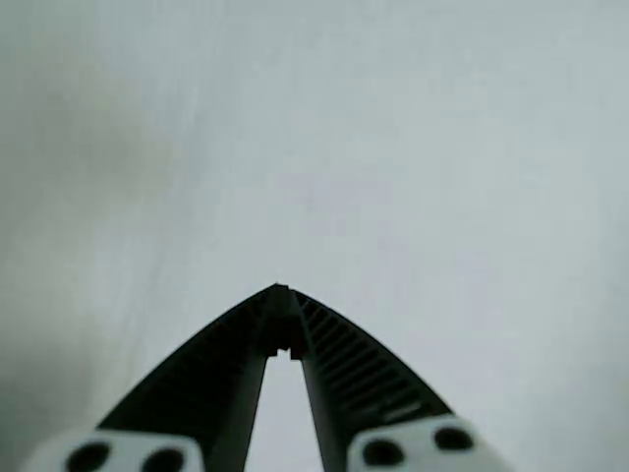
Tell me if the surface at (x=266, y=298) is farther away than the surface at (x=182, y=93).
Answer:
no
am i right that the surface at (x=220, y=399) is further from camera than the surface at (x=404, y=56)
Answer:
no
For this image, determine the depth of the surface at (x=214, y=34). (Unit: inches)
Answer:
9.3 in
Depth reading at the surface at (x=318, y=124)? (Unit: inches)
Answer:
9.4 in
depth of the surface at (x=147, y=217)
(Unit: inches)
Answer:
8.7 in
